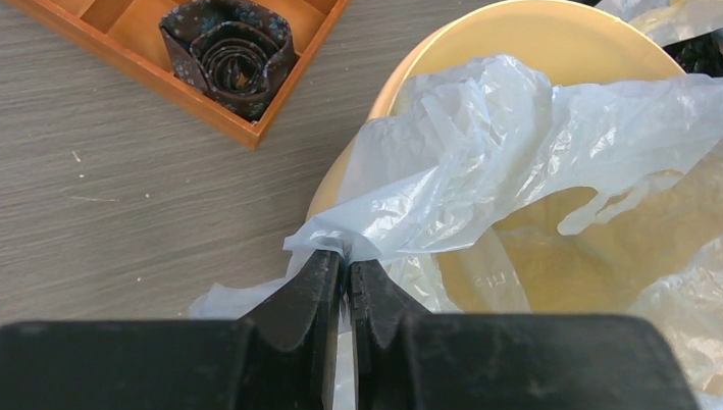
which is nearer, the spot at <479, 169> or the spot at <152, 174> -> the spot at <479, 169>
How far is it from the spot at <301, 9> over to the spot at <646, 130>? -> about 14 in
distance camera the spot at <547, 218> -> about 11 in
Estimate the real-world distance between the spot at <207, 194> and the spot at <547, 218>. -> about 11 in
